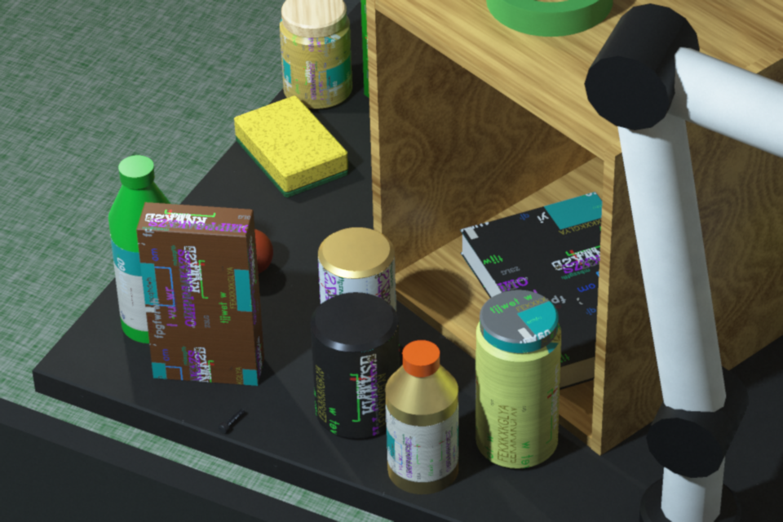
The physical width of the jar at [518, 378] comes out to 0.2 feet.
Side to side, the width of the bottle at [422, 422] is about 0.2 feet.
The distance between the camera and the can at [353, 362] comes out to 6.8 feet.
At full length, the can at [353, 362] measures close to 0.4 feet.
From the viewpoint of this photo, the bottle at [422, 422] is 6.7 feet away.
